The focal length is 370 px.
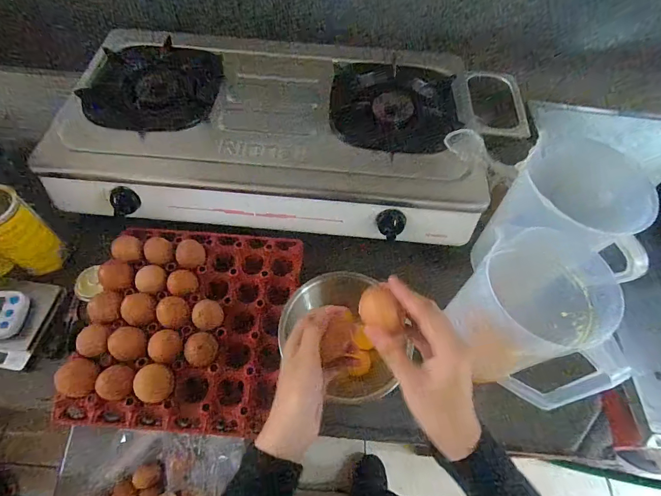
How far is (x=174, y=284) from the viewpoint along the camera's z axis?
1.696ft

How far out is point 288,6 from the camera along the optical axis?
822mm

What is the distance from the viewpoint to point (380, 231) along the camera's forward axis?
579 mm

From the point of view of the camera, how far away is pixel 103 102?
1.973 feet

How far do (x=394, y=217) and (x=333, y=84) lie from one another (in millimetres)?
272

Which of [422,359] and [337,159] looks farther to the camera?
[337,159]

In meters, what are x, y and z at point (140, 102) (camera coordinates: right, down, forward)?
(-0.325, -0.248, 0.618)

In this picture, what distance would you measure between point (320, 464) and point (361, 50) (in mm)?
1312

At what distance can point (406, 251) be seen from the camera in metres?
0.578

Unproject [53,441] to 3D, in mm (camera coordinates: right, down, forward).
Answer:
(-865, 605, 1115)

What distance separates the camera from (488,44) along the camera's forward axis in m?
0.850

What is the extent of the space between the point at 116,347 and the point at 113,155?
0.978ft

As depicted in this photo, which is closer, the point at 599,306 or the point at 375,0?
the point at 599,306

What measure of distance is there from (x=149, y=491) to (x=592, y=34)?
1324 mm

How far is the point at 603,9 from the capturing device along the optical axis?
31.79 inches

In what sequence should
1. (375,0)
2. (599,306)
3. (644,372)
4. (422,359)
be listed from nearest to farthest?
(422,359) < (599,306) < (644,372) < (375,0)

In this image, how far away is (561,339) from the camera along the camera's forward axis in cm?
46.6

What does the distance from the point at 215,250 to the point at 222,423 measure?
244 millimetres

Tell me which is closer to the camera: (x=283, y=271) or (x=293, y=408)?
(x=293, y=408)

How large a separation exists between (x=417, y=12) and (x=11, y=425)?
156.9cm

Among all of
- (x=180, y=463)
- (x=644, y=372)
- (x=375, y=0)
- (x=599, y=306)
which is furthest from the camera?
(x=375, y=0)

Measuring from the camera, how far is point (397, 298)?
0.342 meters

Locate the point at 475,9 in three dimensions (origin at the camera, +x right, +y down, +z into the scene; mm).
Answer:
(316, -523, 828)
